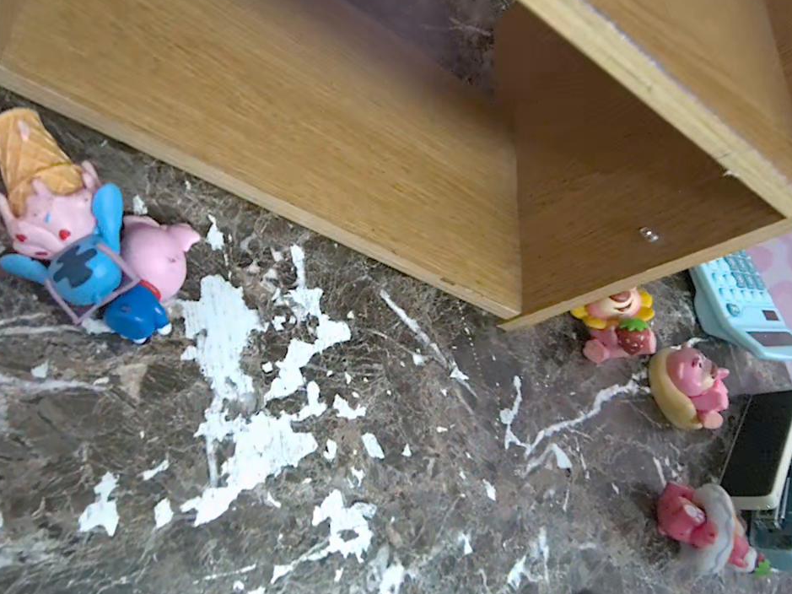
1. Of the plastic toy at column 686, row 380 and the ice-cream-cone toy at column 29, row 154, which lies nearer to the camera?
ice-cream-cone toy
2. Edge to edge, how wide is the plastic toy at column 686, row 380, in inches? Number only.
2.2
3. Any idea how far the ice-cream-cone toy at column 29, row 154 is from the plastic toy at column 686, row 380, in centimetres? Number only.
45.5
